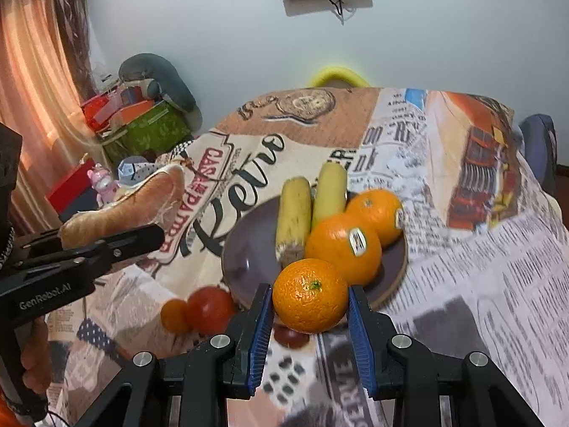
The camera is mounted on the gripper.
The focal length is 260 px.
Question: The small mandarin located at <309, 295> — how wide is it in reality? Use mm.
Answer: I'd estimate 32 millimeters.

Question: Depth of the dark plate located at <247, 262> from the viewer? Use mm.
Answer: 277 millimeters.

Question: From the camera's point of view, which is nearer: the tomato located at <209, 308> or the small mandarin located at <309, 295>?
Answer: the small mandarin

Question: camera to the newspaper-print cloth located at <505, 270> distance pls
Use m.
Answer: Around 0.21 meters.

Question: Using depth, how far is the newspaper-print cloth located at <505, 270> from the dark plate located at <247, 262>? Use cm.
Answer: Roughly 28 centimeters.

